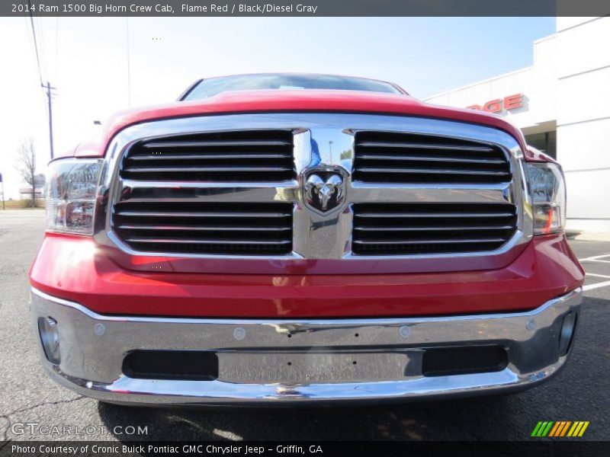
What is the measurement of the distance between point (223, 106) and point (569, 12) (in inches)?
622

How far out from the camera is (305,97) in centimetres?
155

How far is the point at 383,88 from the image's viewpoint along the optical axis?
10.4 ft

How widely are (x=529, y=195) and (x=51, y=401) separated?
2581 millimetres

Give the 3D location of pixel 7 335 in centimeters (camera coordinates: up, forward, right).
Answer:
(-86, 328, -239)

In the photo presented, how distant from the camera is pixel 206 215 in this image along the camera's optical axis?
1.52 m

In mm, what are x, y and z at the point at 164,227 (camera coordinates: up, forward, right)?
(4, 1523, -525)

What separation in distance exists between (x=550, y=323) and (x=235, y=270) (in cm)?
119

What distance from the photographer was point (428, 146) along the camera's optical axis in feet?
5.20

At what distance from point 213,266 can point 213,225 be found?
0.52 ft

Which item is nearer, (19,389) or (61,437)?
(61,437)

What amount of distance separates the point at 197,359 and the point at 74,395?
4.41ft

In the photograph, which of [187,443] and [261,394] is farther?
[187,443]

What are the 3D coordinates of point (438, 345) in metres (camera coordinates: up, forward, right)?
(-0.41, 1.44, 0.47)

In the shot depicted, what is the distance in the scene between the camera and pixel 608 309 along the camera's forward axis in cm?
389

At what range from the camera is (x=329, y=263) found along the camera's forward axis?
149 cm

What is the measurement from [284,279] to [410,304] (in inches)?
17.7

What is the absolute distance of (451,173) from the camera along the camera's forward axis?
5.30 ft

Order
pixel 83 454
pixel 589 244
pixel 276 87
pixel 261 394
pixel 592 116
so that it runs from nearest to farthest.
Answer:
pixel 261 394
pixel 83 454
pixel 276 87
pixel 589 244
pixel 592 116

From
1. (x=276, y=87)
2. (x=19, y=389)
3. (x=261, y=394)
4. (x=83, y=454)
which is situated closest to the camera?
(x=261, y=394)

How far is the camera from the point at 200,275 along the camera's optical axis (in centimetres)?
146

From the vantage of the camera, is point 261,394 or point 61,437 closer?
point 261,394

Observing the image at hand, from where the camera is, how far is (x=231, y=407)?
1.38m
